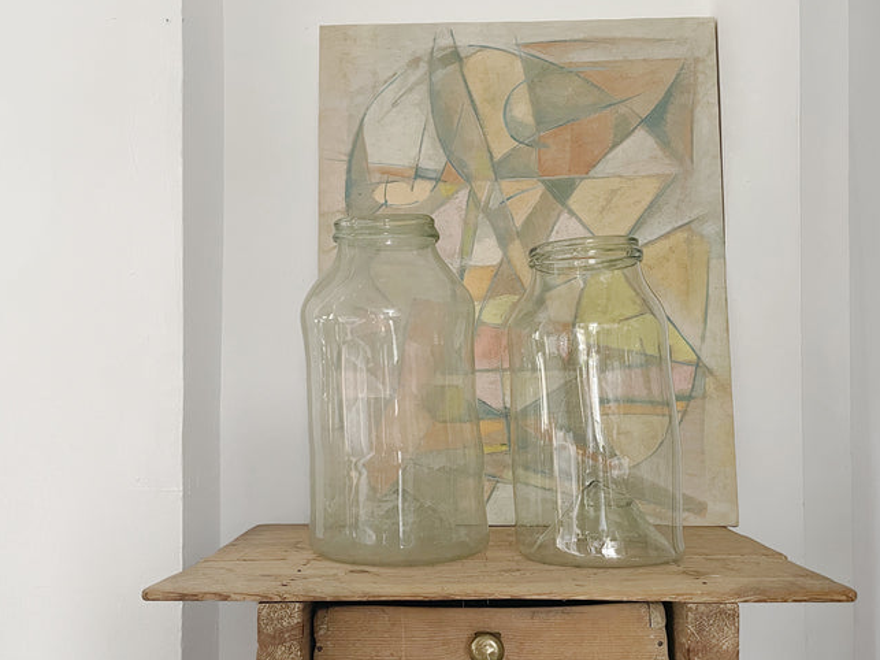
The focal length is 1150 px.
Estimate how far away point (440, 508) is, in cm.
134.0
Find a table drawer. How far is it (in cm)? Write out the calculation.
Location: (519, 633)
Edge pixels: (316, 646), (664, 644)
Size in the image = sqrt((664 - 316)^2 + (646 - 644)^2) = 348 px
True size: about 36.9 cm
Depth = focal length * true size / size in the image = 1150 * 36.9 / 348 = 121.9 cm
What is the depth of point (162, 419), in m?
1.49
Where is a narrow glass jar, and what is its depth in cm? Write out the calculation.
Location: (392, 401)
Edge pixels: (383, 218), (403, 563)
Size in the image = sqrt((403 - 383)^2 + (563 - 218)^2) = 346 px
True size: about 40.2 cm
Depth = focal length * true size / size in the image = 1150 * 40.2 / 346 = 133.6 cm
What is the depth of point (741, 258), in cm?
163.0
